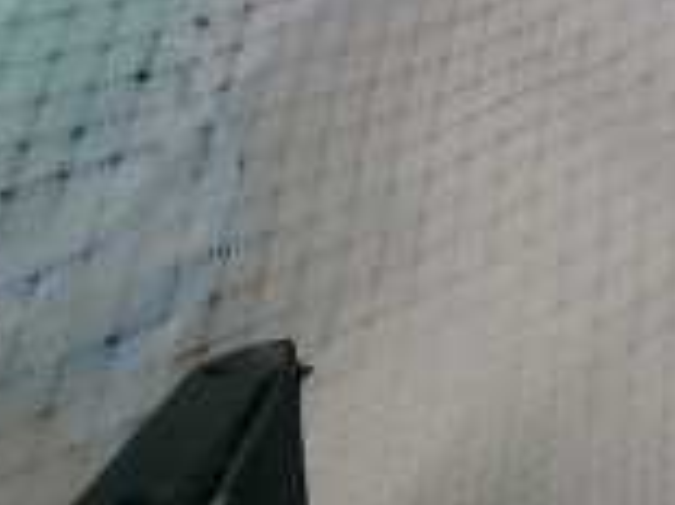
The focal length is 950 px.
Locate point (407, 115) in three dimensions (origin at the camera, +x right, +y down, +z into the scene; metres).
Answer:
(0.013, -0.025, 0.175)

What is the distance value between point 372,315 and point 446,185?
0.093 feet

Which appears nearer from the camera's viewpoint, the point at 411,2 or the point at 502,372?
the point at 502,372

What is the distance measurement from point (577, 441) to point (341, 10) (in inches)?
3.67

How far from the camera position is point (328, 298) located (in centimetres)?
15.9

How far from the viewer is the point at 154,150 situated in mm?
171

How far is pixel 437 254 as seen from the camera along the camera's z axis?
0.162 m

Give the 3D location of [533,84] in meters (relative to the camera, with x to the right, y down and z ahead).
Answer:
(0.037, -0.032, 0.178)

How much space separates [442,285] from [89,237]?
2.28 inches

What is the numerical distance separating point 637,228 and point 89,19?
10.3cm

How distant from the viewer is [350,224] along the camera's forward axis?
165 millimetres

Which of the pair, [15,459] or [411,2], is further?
[411,2]

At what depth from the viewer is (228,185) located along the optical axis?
169mm

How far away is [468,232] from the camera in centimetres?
16.3

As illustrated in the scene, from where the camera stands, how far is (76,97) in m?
0.172

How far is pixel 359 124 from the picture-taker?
174 mm

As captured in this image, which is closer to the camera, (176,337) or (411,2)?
(176,337)

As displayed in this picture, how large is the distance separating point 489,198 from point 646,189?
29 millimetres

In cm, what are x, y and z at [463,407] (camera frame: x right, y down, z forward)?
(2.0, 2.4, 14.8)

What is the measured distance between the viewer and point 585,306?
155mm

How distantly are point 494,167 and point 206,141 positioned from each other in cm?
5.0
